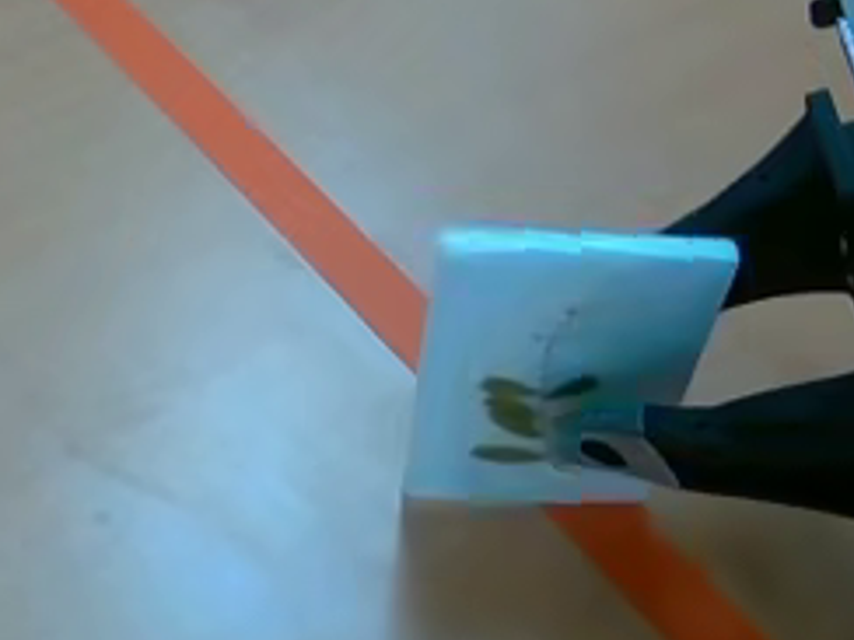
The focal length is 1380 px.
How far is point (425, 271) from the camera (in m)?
0.384
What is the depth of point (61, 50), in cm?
43.3
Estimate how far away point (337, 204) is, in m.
0.397
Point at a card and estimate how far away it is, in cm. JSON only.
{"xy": [561, 361], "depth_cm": 29.8}
